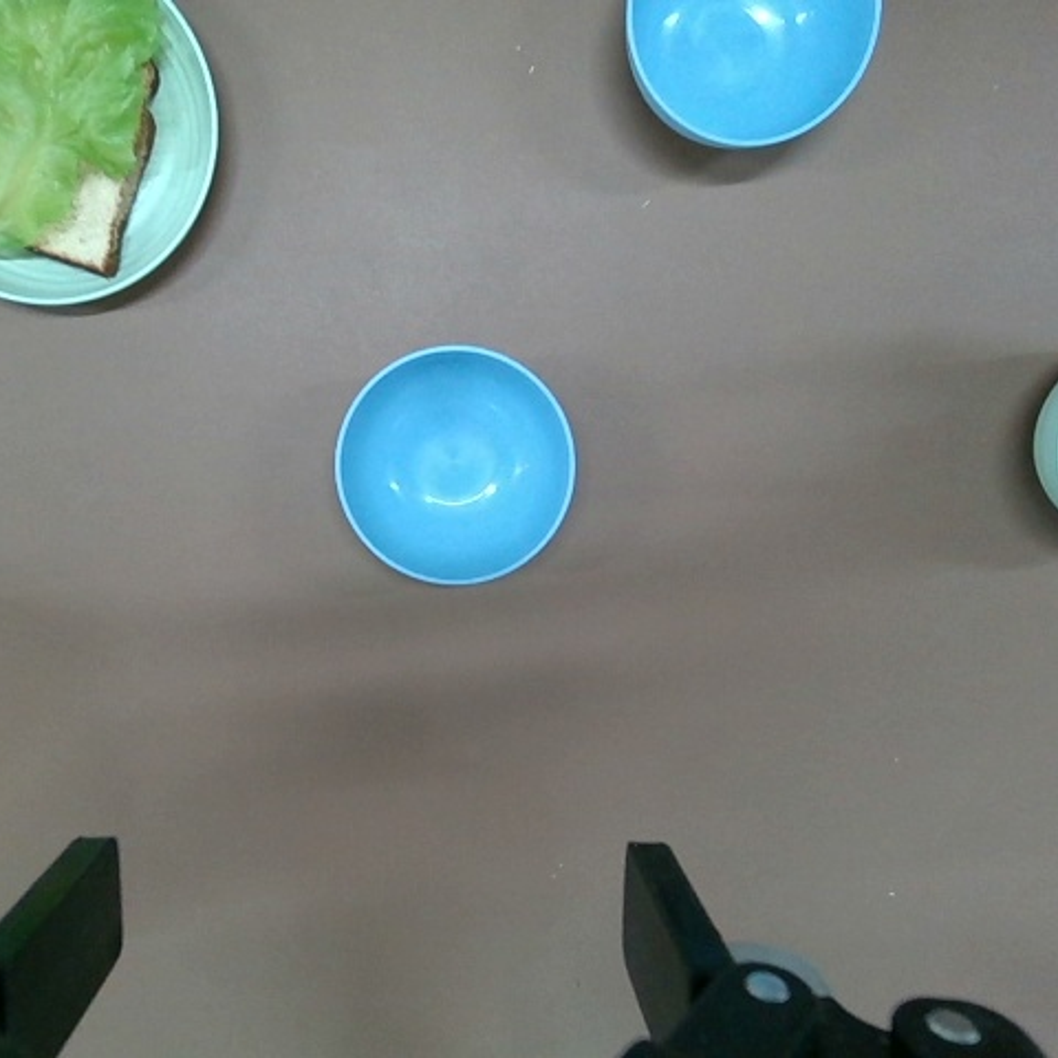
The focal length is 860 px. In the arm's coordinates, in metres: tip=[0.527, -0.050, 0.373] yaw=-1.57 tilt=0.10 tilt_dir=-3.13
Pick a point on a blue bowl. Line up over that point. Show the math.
Blue bowl: pixel (455, 452)
Going straight down, the gripper lands at: (412, 528)
Gap right in the image ~ 0.027 m
Gap up in the image ~ 0.045 m
Image right, in the arm's axes = (cos(yaw), sin(yaw)) = (cos(-1.57), sin(-1.57)) = (0.001, -1.000)
Image up, in the arm's axes = (-sin(yaw), cos(yaw)) = (1.000, 0.001)
Move = gap right * image right + gap up * image up = 0.027 * (0.001, -1.000) + 0.045 * (1.000, 0.001) = (0.045, -0.027) m
New position = tip + move = (0.527, -0.050) + (0.045, -0.027) = (0.572, -0.077) m
Length of the move = sqrt(0.045**2 + (-0.027)**2) = 0.052 m
Lined up before moving (within 0.02 m)? 0.052 >= 0.02, so no
